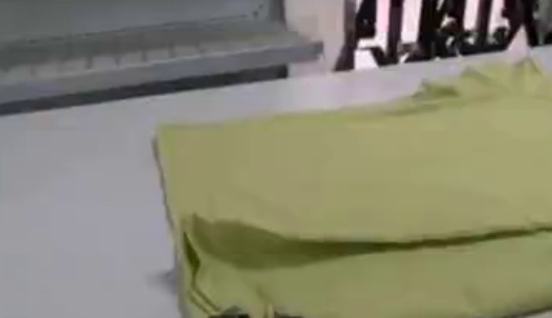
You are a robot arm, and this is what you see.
(1) Check which of the spot at (34, 25) and the shirt at pixel (441, 201) is farther from the camera.
Solution: spot at (34, 25)
(2) How far off is the spot at (221, 54) from whoever took this picture? Use inches.
Solution: 42
(3) Which one is more in the foreground, the spot at (458, 5) or the spot at (218, 59)?
Solution: spot at (218, 59)
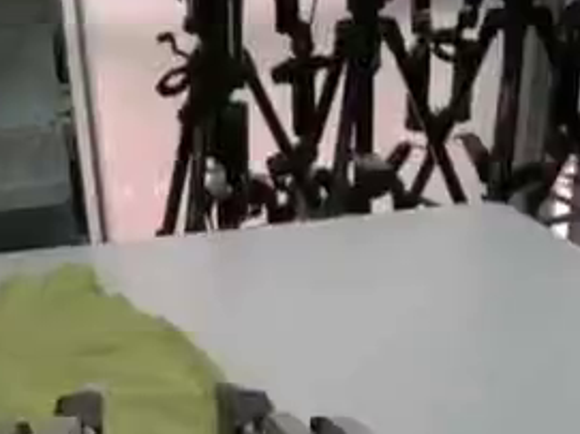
(4) Check which of the spot at (290, 206) and the spot at (397, 116) is farther from the camera.
Solution: spot at (397, 116)
(5) How far off is the spot at (491, 388) from whoever took this picture? Use inches.
Solution: 17
(6) Which one is more in the foreground, the spot at (371, 313) or the spot at (424, 165)?
Solution: spot at (371, 313)
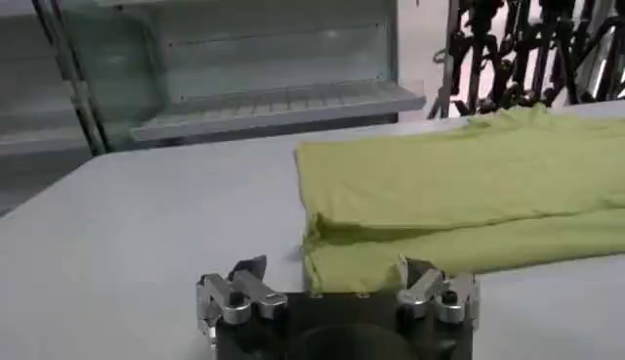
(7) Check which of the T-shirt at pixel (459, 197) and the spot at (415, 51) is farther from the camera.
Solution: spot at (415, 51)
(8) How far off is the spot at (19, 120) from whoever took this picture? Use inches.
Solution: 47
(9) Which one is more in the foreground, the spot at (90, 186) or the spot at (423, 220)?
Solution: spot at (423, 220)
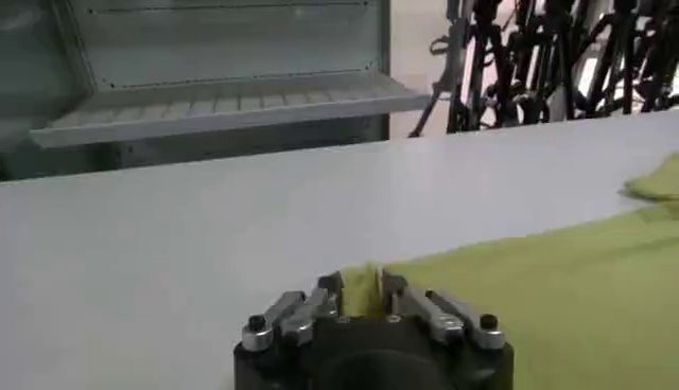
(10) Check which of the spot at (32, 287) and the spot at (39, 330) is farther from the camera.
Solution: spot at (32, 287)
(11) How far off is the T-shirt at pixel (553, 286) from whoever took this picture? Use inches.
Solution: 9
(12) Which one is more in the foreground, the spot at (474, 248) or the spot at (653, 83)?
Solution: spot at (474, 248)
